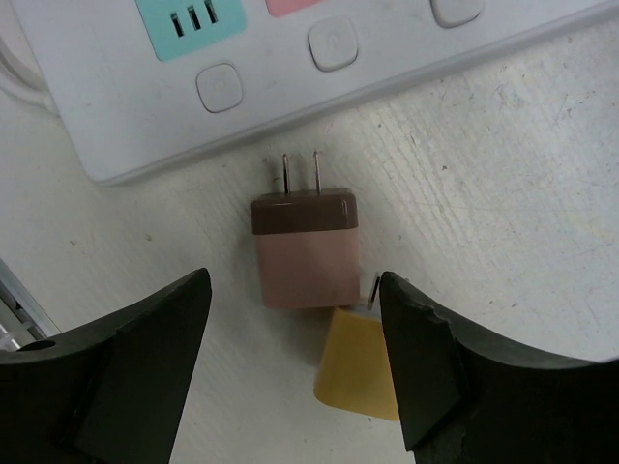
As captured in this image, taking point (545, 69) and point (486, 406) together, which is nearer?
point (486, 406)

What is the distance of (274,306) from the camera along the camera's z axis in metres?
0.150

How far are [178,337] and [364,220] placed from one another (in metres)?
0.091

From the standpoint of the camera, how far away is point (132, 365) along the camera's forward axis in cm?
8.6

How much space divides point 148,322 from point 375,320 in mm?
86

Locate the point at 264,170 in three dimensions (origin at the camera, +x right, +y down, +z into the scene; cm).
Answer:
(-2.0, -2.9, 16.6)

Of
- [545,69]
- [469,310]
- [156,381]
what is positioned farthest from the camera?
[469,310]

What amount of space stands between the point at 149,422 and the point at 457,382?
0.247ft

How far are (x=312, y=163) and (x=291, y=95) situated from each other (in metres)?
0.039

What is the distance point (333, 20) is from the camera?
12.4 centimetres

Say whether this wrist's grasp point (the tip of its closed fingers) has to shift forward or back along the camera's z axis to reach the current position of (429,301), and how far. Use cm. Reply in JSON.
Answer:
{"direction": "back", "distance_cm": 3.8}

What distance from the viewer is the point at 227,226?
0.172 meters

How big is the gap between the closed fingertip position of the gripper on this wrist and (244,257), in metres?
0.035

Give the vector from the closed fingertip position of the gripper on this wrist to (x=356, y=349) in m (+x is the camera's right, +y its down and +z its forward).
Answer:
(0.025, 0.028, 0.002)

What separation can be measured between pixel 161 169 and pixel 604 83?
0.585 ft

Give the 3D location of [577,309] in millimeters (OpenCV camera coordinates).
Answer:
(121, 33, 169)

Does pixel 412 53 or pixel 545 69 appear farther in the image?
pixel 545 69

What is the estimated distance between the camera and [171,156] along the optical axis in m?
0.137

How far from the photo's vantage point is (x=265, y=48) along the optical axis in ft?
0.419

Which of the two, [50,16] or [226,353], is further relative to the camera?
[226,353]

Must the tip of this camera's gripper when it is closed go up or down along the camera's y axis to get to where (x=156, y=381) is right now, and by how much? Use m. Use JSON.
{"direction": "down", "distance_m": 0.021}

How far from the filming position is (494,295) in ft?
0.559

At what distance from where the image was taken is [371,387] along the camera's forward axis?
15.3 cm

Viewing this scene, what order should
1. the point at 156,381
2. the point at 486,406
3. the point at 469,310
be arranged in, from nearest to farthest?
the point at 486,406 → the point at 156,381 → the point at 469,310

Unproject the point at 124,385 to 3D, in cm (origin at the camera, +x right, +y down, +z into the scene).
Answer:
(-4.1, 3.2, 8.2)

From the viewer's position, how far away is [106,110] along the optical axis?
0.135 metres

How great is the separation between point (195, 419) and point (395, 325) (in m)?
0.130
